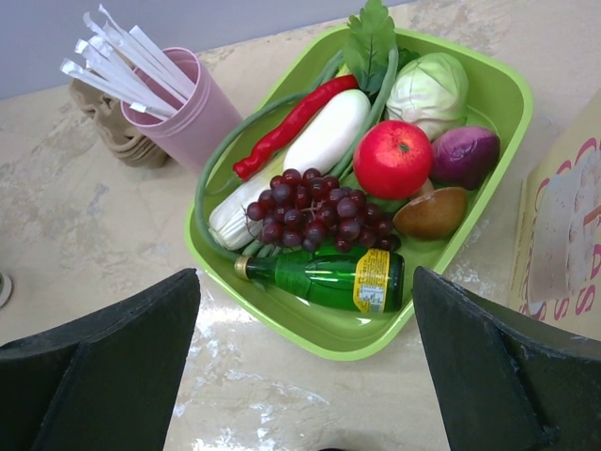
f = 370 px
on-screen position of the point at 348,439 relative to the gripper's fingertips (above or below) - below
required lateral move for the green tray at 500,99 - right
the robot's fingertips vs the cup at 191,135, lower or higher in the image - lower
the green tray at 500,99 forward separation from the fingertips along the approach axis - 28.0 centimeters
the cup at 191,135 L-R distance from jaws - left: 13.0 centimeters
